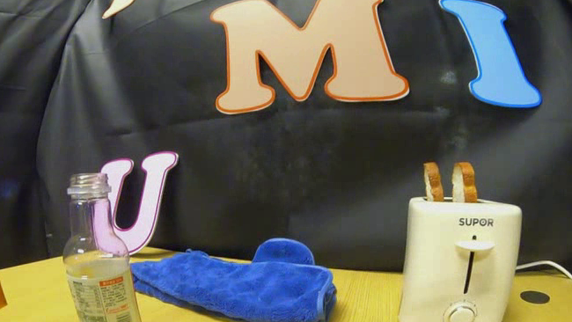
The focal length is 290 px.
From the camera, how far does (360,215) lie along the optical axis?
0.513 meters

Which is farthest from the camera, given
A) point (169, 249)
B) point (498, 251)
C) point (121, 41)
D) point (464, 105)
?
point (121, 41)

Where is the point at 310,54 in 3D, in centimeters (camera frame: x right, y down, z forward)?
(4.9, -24.7, 53.3)

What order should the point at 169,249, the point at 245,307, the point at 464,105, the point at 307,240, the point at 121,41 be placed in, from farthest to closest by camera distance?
the point at 121,41 → the point at 169,249 → the point at 307,240 → the point at 464,105 → the point at 245,307

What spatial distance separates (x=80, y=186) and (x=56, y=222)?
0.915m

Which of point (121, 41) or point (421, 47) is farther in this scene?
point (121, 41)

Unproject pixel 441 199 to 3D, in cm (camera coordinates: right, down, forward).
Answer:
(20.0, 4.6, 32.1)

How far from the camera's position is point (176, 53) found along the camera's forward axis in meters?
0.646

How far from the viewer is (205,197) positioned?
61.2cm

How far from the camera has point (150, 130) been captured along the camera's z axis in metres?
0.667

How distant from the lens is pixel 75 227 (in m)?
0.189

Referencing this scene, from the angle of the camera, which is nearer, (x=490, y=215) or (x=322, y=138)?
(x=490, y=215)

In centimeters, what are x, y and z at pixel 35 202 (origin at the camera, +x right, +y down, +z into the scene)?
(-100.5, 12.1, 79.7)

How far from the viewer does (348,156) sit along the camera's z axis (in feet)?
1.703

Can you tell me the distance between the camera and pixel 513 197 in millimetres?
395

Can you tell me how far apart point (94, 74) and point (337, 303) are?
1.025m

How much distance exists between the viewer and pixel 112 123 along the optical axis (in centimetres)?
72.2

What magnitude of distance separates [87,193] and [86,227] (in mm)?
34

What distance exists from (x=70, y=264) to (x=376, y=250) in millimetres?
497

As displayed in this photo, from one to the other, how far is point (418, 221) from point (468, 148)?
0.917ft

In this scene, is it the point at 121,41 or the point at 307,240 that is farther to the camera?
the point at 121,41

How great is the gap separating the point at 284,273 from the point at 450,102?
0.445 meters

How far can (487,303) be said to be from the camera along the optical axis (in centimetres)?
20.1
